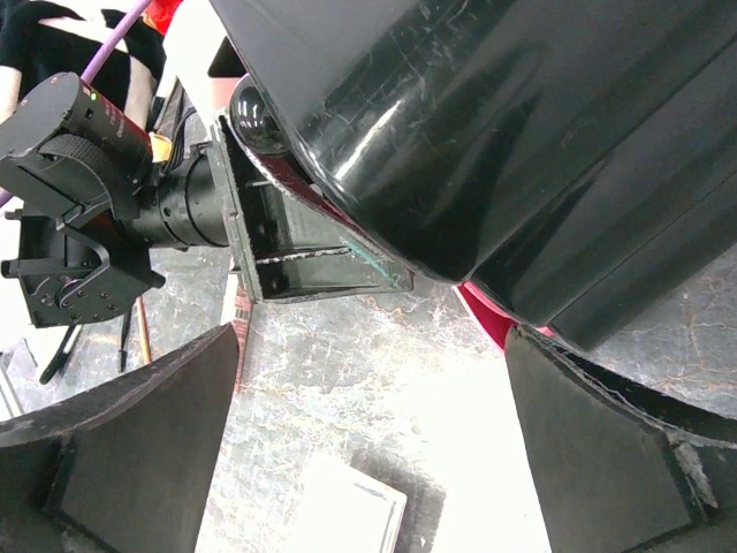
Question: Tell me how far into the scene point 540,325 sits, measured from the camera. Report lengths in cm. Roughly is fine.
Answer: The depth is 18 centimetres.

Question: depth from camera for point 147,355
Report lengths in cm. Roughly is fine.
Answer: 49 centimetres from the camera.

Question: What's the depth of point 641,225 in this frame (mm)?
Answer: About 162 millimetres from the camera.

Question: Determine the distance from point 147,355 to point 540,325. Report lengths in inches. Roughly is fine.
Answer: Looks like 16 inches.

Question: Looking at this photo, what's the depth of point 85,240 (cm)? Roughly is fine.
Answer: 30 centimetres.

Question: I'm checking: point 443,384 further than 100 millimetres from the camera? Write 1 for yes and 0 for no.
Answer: 1

